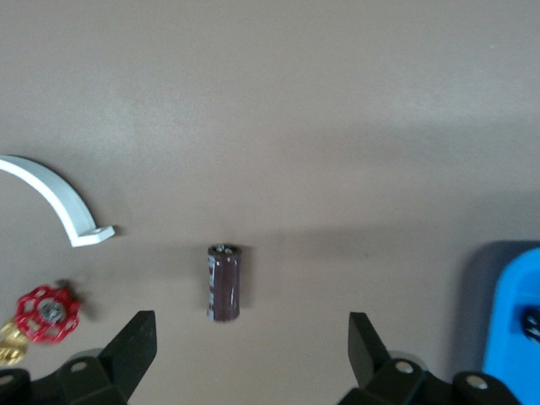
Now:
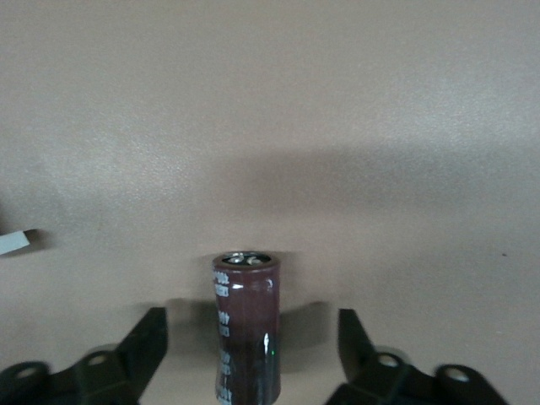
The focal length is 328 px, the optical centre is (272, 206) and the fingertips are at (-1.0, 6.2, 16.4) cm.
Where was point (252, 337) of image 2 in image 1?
[224, 287]
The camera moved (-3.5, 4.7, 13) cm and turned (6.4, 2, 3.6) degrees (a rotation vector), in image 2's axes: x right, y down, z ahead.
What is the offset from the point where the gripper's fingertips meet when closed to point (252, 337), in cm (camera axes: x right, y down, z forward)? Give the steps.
In image 1: (224, 287)
Lens distortion: small
Without the rotation = (224, 287) rotated by (-6.4, -2, -3.6) degrees = (217, 331)
Disparity in x = 217 − 252 = -35 px
Pixels from centre = 217 − 272 = -55 px
Depth = (focal length × move right − pixels from centre × move ahead) / disparity = (328 × (-3.5) − (-55) × 13) / (-35) = (-1148 − (-715)) / (-35) = -433 / (-35) = 12.4 cm
Right of the camera = (x − centre x) × depth / focal length = (252 − 272) × 12.4 / 328 = -0.8 cm
Down from the camera = (y − centre y) × depth / focal length = (337 − 206) × 12.4 / 328 = 5.0 cm
From the fingertips = (right, down, depth) − fingertips = (-0.8, 5.0, 12.4) − (-1.0, 6.2, 16.4) = (0.2, -1.2, -4.0) cm
Between the fingers? maybe
